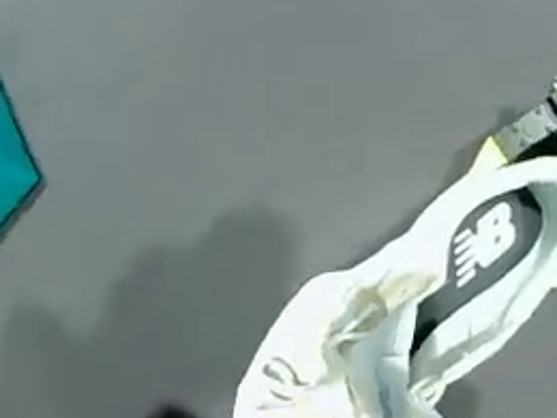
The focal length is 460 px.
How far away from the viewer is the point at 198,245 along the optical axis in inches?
13.78

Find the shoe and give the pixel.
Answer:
(425,292)

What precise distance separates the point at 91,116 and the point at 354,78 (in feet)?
0.770

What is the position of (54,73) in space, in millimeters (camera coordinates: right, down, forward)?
(-230, -140, 404)

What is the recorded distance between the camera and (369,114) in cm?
35.1

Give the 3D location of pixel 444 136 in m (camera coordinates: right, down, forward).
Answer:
(0.128, -0.060, 0.339)

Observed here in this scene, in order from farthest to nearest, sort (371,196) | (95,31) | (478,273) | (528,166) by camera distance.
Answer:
(95,31)
(371,196)
(478,273)
(528,166)

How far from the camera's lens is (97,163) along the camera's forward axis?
0.377m

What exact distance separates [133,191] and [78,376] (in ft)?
0.529

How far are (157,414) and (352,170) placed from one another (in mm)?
247

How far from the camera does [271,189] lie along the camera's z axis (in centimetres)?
35.0

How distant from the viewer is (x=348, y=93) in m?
0.356

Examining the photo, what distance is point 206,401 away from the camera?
1.074ft

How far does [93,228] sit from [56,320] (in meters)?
0.086

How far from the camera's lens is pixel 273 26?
377 millimetres

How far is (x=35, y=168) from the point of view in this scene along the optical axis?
38.7cm

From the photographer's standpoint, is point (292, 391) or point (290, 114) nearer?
point (292, 391)

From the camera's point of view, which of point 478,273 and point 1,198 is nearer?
point 478,273
